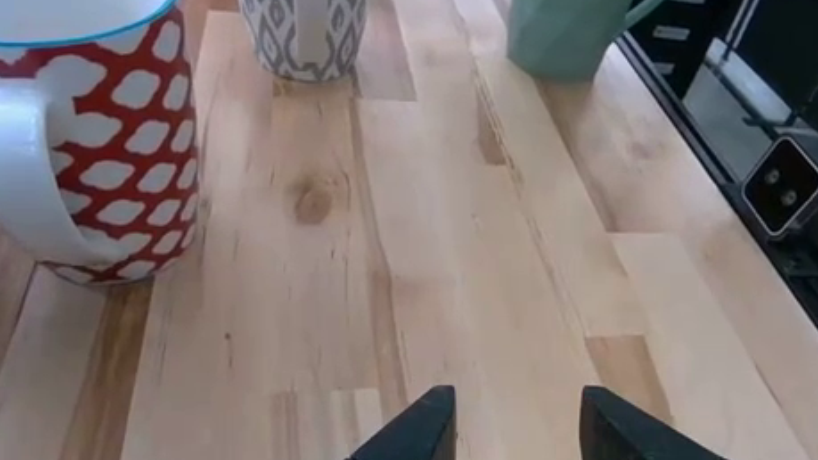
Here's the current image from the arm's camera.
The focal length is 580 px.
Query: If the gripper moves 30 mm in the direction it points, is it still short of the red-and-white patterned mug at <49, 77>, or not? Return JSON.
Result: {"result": true}
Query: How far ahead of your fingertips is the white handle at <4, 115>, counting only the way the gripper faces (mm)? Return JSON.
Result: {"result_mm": 60}
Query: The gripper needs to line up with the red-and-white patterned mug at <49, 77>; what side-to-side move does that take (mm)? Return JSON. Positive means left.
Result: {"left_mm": 128}
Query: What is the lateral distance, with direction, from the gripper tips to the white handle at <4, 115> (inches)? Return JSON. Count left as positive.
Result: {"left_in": 5.2}
